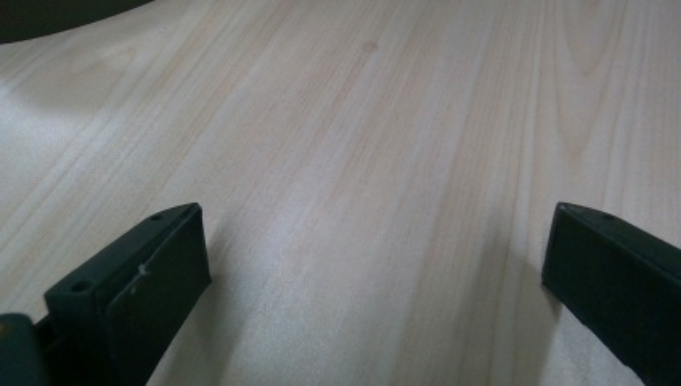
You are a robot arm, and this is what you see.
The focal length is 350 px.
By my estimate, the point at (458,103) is 5.0in from the camera.
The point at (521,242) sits 4.2in from the camera.
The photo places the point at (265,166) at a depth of 4.5in.
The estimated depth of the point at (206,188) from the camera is 4.4in.
